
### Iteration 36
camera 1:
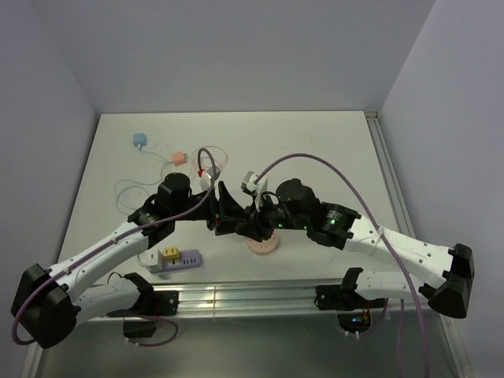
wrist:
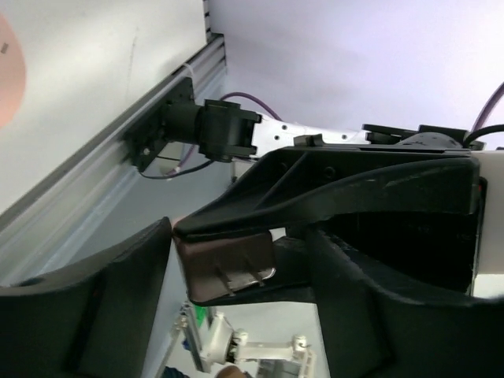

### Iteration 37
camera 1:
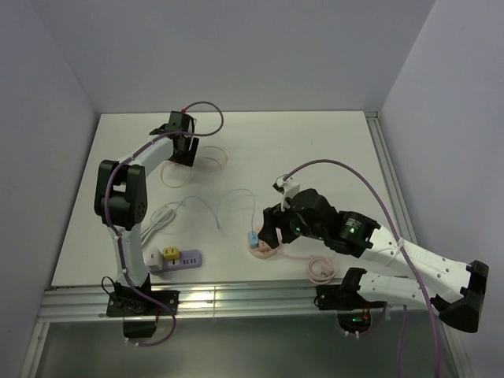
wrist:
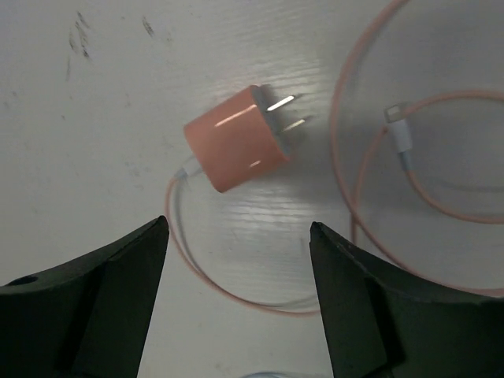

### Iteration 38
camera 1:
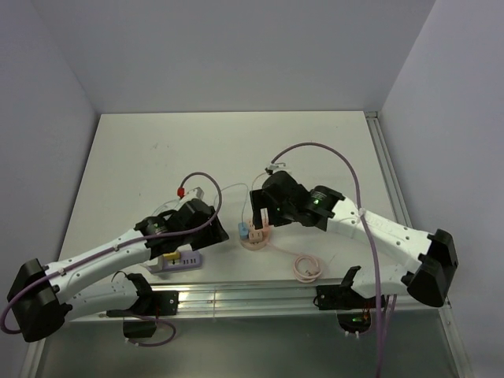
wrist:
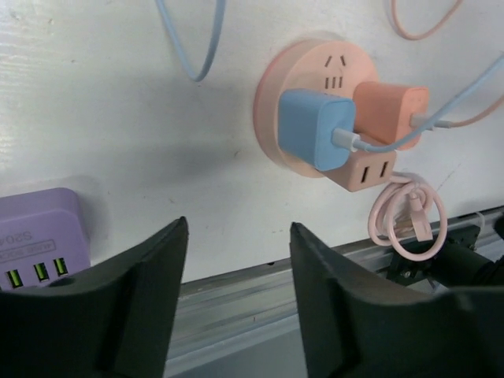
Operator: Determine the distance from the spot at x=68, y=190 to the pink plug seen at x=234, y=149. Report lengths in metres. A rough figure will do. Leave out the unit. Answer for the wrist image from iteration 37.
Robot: 0.15
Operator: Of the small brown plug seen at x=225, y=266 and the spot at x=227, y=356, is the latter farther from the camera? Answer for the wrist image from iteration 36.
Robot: Yep
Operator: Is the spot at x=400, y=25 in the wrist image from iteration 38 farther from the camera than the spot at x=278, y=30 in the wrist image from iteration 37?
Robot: Yep
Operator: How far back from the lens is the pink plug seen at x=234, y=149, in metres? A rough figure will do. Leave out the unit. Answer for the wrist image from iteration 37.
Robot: 0.15
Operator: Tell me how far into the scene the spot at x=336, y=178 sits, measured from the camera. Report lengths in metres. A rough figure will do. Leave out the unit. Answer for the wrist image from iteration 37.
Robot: 0.17
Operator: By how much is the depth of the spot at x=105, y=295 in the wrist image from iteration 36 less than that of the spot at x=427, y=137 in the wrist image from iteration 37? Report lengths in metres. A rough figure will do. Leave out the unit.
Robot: 0.07
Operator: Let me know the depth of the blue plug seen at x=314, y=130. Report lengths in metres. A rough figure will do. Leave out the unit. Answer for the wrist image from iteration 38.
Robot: 0.18
